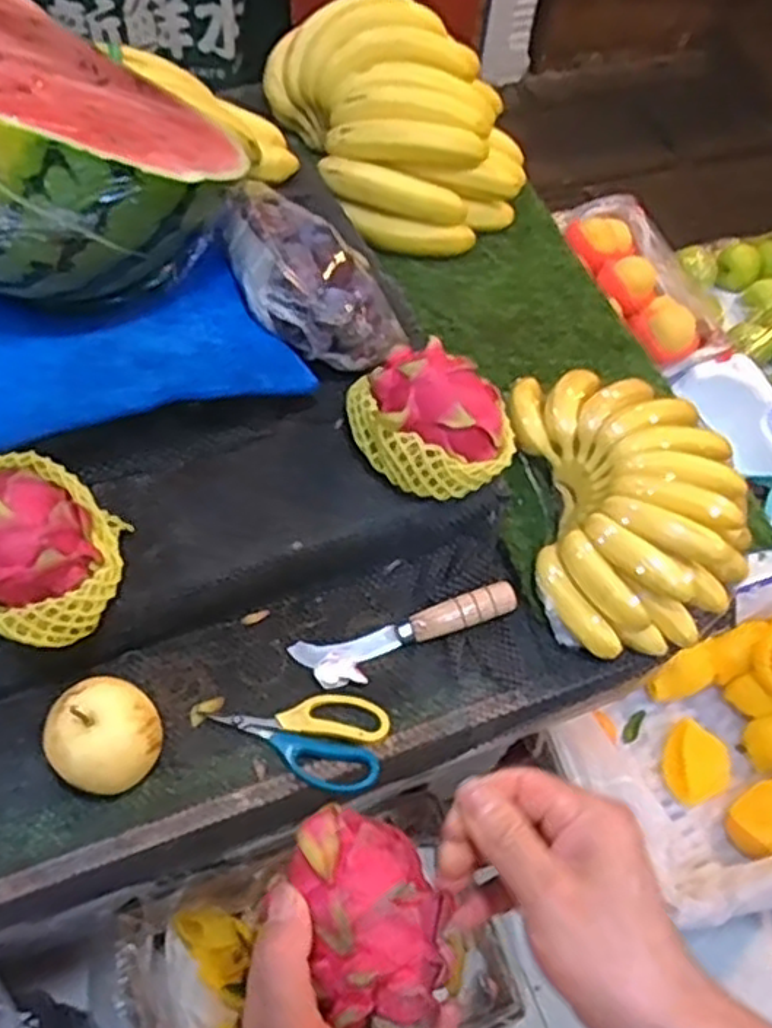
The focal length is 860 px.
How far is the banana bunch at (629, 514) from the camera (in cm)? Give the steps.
Endpoints: (597, 376), (597, 658)
True size: about 22.9 cm
Size in pixels = 658 - 376 = 282 px
Depth = focal length * true size / size in pixels = 860 * 22.9 / 282 = 69.8 cm
